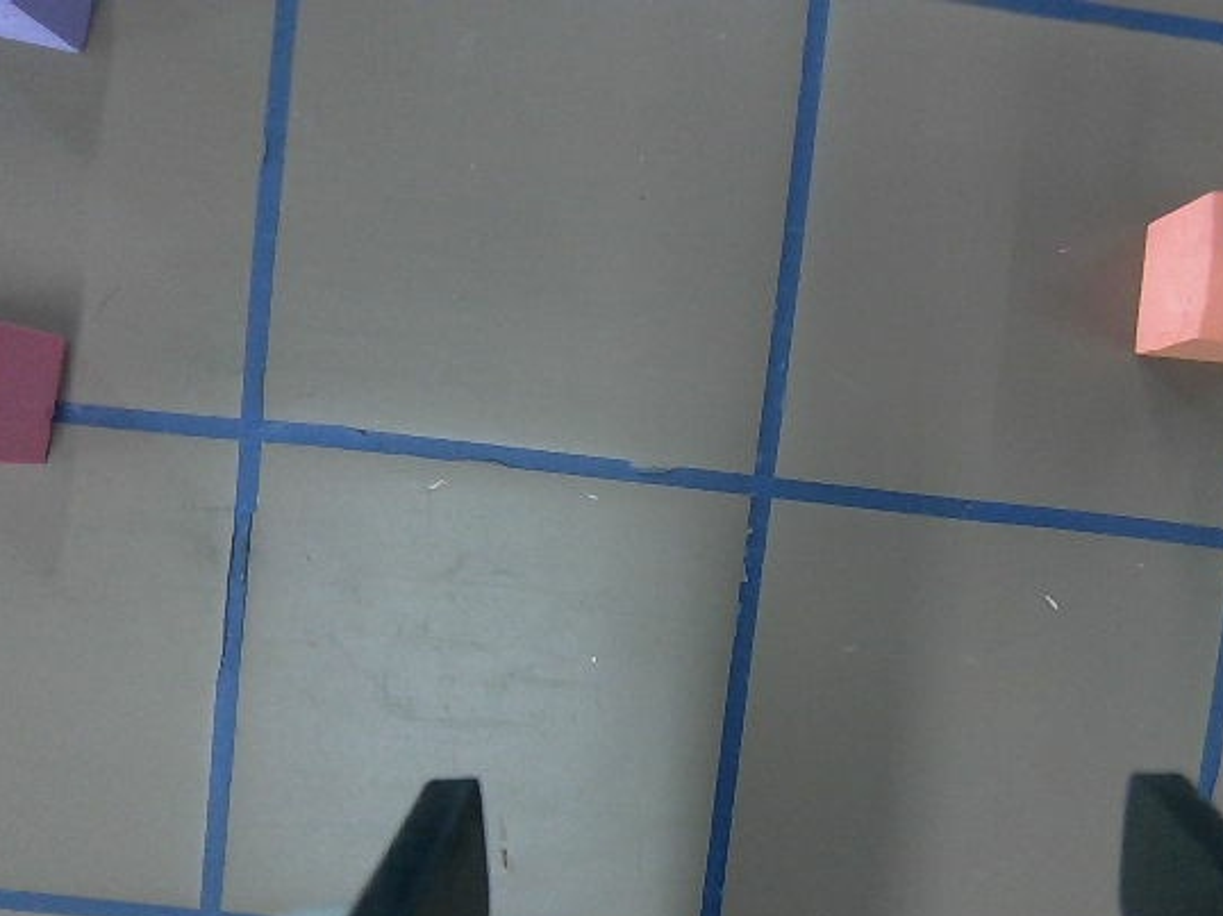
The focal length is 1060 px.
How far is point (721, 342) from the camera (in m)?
0.500
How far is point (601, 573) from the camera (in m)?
0.507
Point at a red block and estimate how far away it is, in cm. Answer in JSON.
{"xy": [21, 362], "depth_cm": 46.2}
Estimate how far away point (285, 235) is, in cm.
48.7
